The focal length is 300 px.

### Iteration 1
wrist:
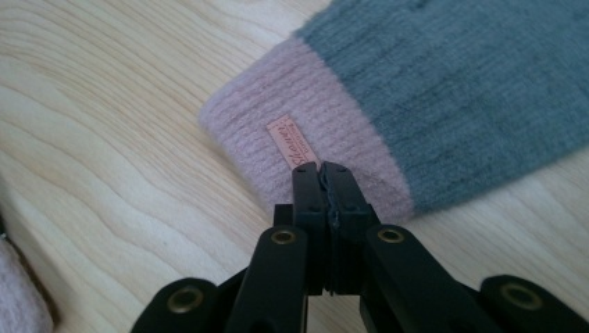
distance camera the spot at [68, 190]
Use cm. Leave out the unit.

14.2

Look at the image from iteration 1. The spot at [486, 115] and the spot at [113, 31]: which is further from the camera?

spot at [113, 31]


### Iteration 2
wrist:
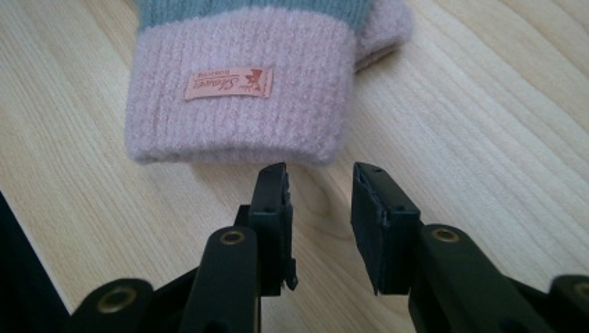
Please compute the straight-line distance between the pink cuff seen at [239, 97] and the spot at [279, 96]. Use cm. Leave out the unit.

1.3

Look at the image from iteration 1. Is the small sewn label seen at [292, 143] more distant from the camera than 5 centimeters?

Yes


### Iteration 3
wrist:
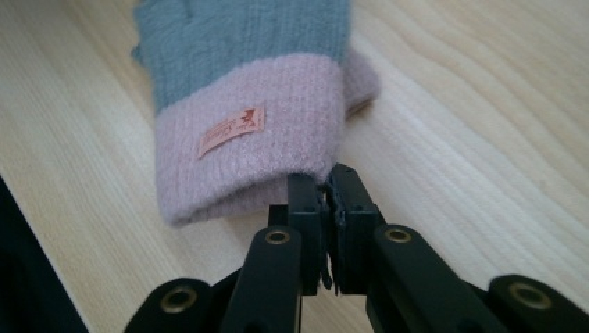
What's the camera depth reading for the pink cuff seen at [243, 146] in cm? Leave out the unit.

11.2

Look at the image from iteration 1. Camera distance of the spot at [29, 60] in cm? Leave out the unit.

15.9


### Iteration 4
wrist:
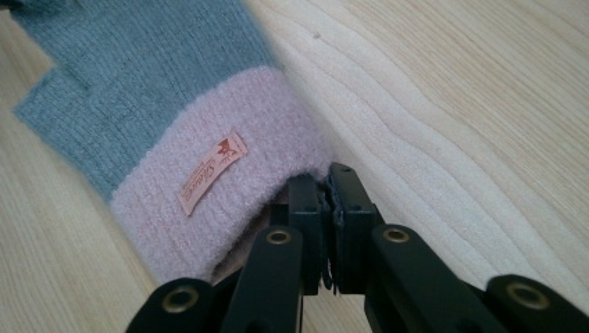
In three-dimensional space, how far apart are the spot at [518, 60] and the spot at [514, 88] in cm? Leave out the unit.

1.8

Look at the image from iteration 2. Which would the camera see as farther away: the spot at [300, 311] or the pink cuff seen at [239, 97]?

spot at [300, 311]

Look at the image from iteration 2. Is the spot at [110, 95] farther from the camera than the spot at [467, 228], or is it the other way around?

spot at [110, 95]

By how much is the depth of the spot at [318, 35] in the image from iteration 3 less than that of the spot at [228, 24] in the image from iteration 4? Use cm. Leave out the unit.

3.0

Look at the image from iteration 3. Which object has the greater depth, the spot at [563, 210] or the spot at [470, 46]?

spot at [470, 46]

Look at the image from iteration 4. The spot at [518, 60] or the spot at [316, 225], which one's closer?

spot at [316, 225]

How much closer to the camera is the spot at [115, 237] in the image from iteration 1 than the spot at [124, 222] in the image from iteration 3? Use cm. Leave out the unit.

2.5

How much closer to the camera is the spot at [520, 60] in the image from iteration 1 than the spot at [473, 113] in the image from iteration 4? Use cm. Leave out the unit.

3.5

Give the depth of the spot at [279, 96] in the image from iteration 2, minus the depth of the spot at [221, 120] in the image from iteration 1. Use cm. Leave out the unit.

-2.3

